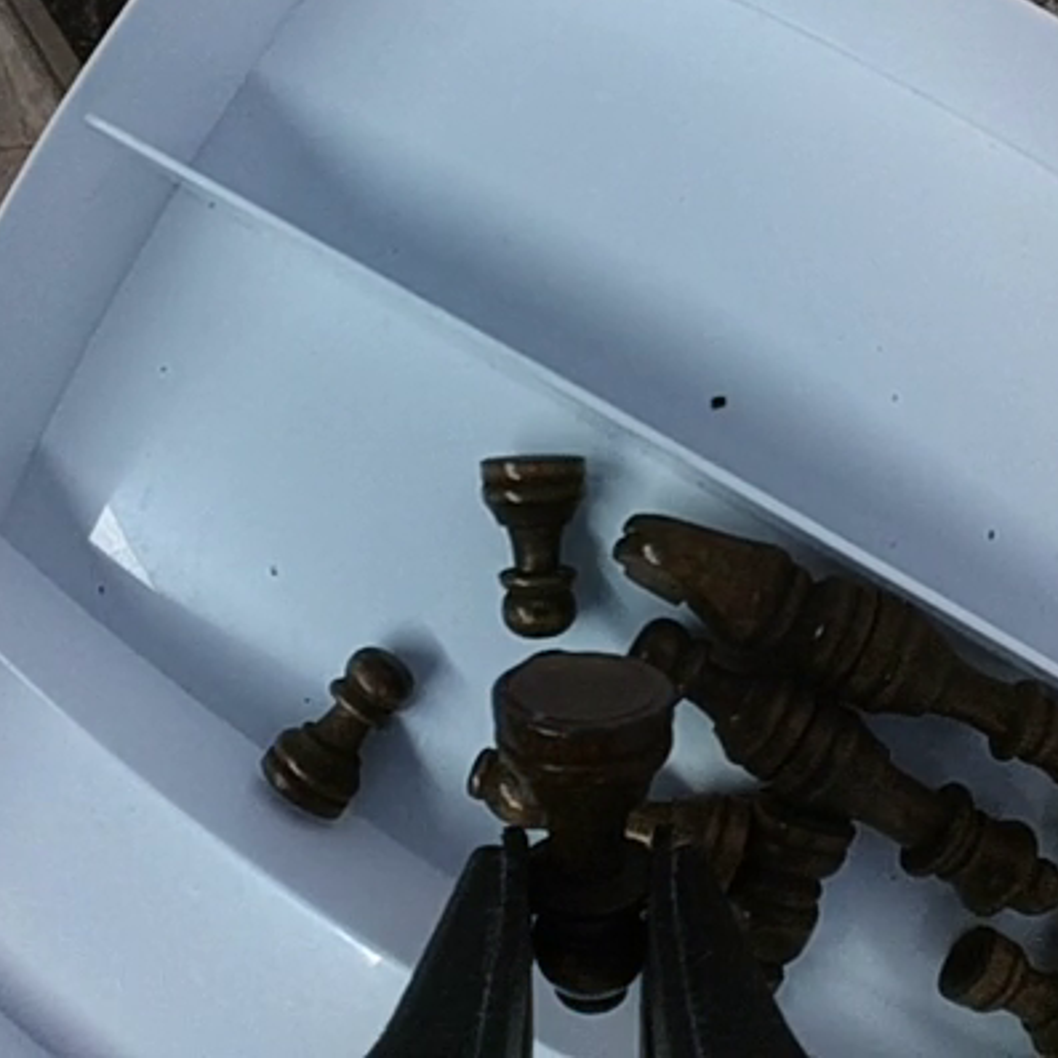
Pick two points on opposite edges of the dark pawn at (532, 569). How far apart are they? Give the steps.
Actual size: about 2.8 cm
Edge pixels: (532, 457), (532, 638)
Size in pixels = 638 - 457 = 181 px
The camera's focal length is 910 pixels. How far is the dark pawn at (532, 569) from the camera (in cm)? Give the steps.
Depth = focal length * actual size / size in pixels = 910 * 2.8 / 181 = 14.1 cm
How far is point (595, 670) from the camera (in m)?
0.086
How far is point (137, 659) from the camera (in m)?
0.148
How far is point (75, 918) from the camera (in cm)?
14.4
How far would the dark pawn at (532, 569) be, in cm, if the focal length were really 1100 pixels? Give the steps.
Depth = focal length * actual size / size in pixels = 1100 * 2.8 / 181 = 17.0 cm
